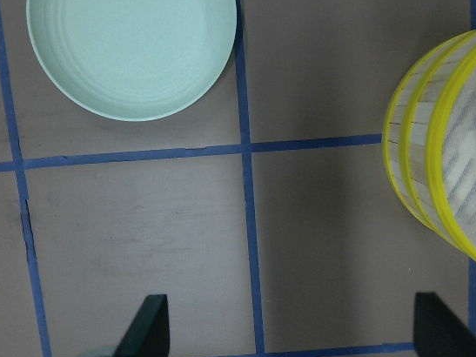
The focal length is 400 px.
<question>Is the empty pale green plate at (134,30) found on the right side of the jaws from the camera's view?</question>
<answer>No.</answer>
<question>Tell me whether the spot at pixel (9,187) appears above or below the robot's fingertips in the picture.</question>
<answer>Above.</answer>
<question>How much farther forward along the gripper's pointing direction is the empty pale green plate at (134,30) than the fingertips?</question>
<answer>265 mm.</answer>
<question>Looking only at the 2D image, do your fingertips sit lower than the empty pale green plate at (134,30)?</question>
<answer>Yes.</answer>
